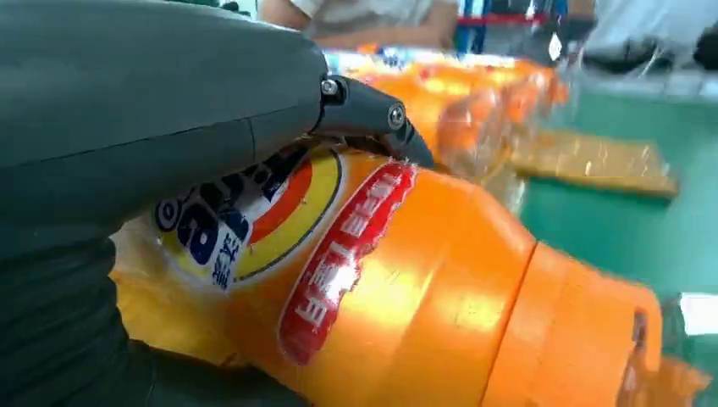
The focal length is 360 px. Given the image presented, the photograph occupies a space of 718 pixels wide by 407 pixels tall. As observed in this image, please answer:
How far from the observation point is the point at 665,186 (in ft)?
0.87

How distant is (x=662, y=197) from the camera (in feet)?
0.82
